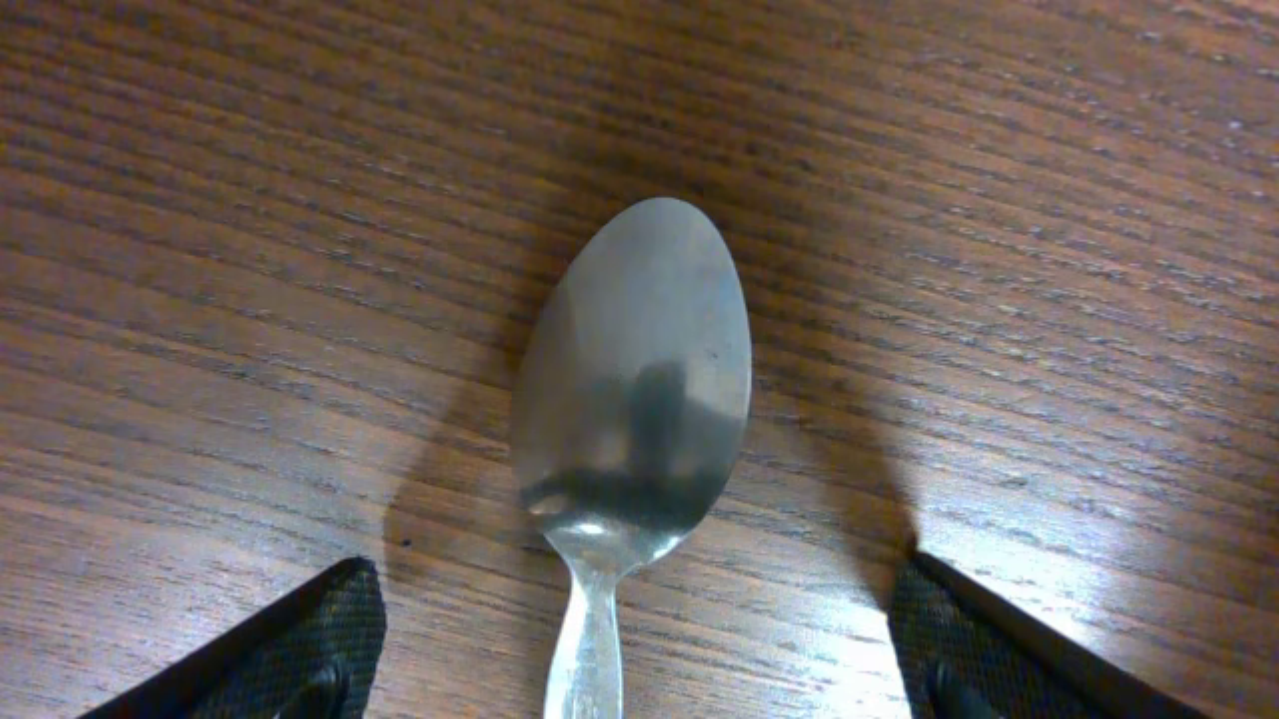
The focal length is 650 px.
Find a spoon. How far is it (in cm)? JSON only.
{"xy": [632, 388], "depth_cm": 7.6}
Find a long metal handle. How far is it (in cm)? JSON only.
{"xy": [584, 686], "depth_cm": 8.9}
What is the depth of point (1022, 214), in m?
0.080
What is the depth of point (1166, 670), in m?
0.101
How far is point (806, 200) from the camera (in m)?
0.081
